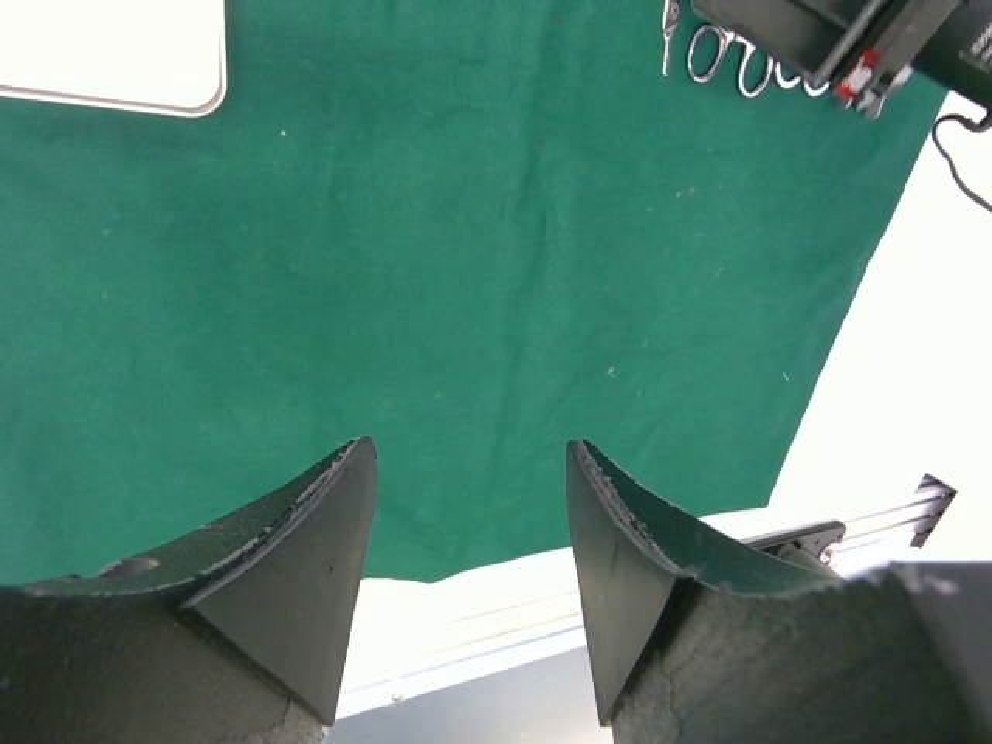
- distance left right from fingers to the green cloth located at (450,233)?
- Close to 19 mm to the left.
- How far ahead of the fingertips, in the direction they point, is the green cloth located at (450,233)?
- It's 172 mm.
